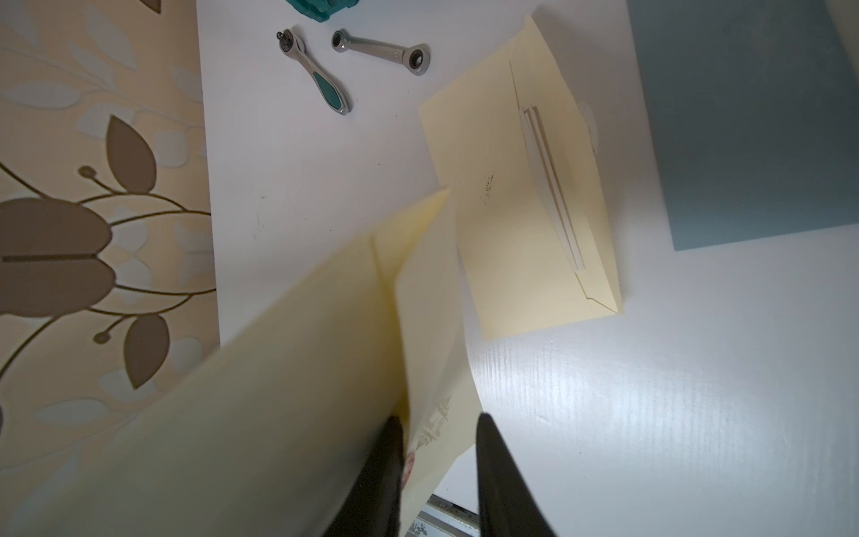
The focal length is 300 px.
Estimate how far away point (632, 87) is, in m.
0.208
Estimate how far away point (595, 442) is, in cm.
23.2
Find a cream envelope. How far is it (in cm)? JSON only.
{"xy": [532, 217], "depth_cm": 24.7}
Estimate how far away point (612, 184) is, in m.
0.217
